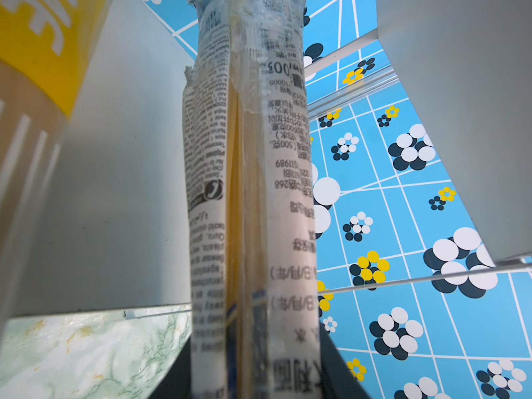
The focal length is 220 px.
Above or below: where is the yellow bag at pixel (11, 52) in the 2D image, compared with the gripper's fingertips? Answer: above
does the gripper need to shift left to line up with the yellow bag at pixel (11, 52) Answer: yes
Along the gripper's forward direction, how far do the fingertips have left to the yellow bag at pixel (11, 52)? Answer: 0.6 centimeters
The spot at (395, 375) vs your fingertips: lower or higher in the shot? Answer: lower
